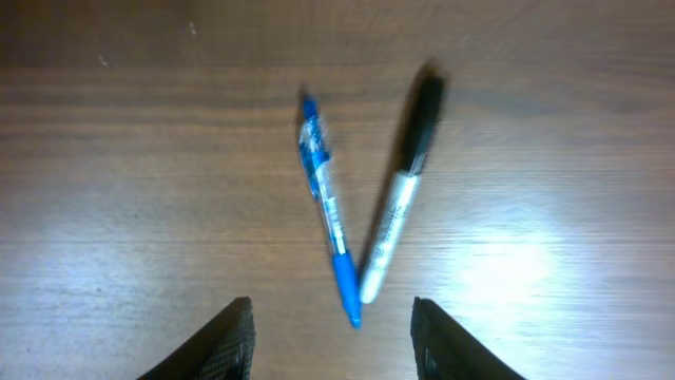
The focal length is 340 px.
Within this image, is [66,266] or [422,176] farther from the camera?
[66,266]

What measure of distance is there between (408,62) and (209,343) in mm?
152

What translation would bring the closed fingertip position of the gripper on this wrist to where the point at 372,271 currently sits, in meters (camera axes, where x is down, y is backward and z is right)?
(0.014, -0.107, 0.023)

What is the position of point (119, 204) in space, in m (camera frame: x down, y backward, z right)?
(0.009, -0.207, -0.131)

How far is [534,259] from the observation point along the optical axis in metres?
0.200

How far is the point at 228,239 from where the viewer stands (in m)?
0.210

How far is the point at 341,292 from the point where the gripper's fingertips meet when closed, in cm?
12.1

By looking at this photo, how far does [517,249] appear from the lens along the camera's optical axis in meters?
0.199

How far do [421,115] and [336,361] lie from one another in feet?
0.570

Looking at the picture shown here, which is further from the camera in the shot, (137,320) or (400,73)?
(137,320)

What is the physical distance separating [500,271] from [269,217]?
14.2 cm

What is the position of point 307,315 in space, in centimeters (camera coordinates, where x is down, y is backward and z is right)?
(8.3, -22.4, -1.8)

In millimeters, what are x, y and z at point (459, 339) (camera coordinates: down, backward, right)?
(30, -69, 25)

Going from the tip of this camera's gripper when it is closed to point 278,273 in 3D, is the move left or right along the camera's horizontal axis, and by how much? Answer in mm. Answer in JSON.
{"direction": "left", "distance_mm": 35}

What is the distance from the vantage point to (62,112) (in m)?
0.191

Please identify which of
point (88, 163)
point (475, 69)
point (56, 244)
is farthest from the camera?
point (56, 244)

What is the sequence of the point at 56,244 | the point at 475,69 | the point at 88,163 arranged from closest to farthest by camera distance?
the point at 475,69 < the point at 88,163 < the point at 56,244

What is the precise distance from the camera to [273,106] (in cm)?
18.2

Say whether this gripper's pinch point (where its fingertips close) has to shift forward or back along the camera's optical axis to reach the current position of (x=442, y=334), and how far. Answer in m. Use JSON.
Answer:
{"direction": "back", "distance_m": 0.024}

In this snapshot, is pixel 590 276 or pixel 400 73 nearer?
pixel 400 73

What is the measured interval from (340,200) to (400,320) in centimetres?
9.1

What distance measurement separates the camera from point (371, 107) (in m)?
0.178

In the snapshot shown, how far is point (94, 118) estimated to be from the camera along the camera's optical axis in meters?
0.191

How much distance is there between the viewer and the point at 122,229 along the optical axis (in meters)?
0.213

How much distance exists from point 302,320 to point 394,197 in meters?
0.106

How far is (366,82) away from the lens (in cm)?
17.4

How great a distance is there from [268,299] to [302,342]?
1.58 inches
